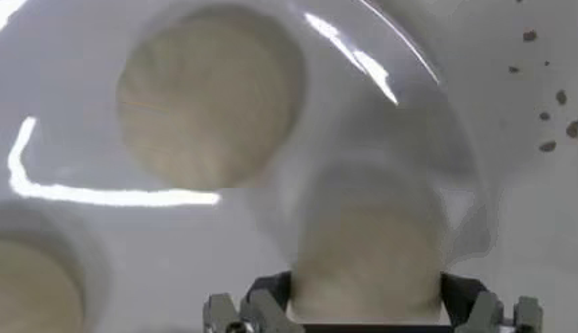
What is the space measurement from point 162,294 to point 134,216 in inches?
1.79

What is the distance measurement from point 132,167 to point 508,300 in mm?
231

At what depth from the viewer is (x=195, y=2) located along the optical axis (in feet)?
0.737

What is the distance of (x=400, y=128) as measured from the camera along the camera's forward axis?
23.4 cm

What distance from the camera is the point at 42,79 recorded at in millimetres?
232

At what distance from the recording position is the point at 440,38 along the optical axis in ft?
0.782

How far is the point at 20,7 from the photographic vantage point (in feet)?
0.723

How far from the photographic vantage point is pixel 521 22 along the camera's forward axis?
23.7 cm

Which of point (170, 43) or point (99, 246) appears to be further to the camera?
point (99, 246)

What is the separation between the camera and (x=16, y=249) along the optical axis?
0.231 meters

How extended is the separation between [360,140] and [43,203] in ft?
0.551

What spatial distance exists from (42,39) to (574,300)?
330 mm

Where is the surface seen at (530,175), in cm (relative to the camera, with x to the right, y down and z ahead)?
(14.4, 0.5, 24.5)

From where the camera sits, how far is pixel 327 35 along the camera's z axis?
0.743 ft

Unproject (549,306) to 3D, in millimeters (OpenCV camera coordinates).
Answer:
(162, 88, 252)

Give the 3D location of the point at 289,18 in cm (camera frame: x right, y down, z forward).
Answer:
(0.1, -7.4, 22.5)

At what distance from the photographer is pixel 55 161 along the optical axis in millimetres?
240

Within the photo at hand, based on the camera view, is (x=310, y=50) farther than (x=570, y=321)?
No

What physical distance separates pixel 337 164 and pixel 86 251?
14.1cm

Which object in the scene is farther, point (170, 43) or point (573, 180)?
point (573, 180)

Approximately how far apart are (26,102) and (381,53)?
17.9cm
